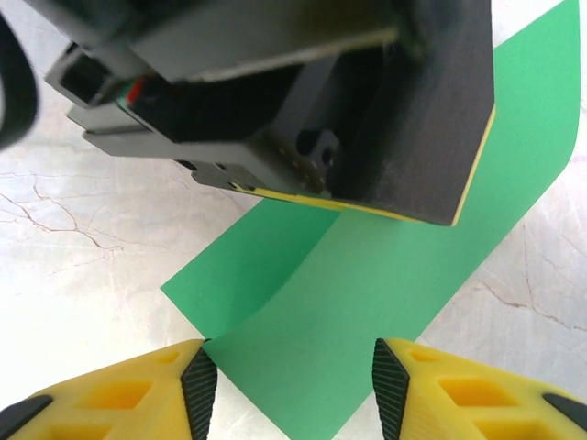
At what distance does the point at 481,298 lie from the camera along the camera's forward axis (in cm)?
17.7

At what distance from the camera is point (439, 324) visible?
171 millimetres

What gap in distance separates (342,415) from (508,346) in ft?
0.30

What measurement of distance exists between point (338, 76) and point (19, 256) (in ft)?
0.48

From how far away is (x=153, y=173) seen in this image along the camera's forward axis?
0.512 feet

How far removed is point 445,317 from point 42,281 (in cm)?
17.7

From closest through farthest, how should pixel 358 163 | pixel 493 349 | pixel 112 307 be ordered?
pixel 358 163 → pixel 112 307 → pixel 493 349

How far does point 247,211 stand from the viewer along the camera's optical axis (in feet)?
0.53

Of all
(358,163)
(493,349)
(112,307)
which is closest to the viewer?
(358,163)

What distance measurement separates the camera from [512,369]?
0.17 meters

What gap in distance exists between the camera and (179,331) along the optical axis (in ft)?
0.49

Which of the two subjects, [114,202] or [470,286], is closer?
[114,202]

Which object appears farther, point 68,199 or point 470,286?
point 470,286

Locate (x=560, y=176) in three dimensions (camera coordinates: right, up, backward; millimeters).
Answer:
(150, 25, -197)

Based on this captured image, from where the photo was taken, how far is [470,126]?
0.260 ft

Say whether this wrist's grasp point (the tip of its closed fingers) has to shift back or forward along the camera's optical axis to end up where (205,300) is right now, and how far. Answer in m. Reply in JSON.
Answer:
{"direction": "forward", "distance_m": 0.059}

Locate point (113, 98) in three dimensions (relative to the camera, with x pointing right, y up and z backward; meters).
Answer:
(-0.031, 0.022, -0.063)

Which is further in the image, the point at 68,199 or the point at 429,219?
the point at 68,199

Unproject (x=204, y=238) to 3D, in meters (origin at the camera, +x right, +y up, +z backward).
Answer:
(-0.036, -0.008, -0.156)

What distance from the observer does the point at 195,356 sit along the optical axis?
78 millimetres

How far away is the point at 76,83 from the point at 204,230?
0.10 m

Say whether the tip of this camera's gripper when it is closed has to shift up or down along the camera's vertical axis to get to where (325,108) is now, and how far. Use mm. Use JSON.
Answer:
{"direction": "up", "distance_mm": 54}

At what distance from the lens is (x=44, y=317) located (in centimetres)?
14.0

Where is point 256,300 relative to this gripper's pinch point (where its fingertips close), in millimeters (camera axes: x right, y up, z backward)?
(-16, 1, -61)

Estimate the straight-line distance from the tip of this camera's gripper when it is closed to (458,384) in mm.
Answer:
39

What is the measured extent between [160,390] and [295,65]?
0.196 ft
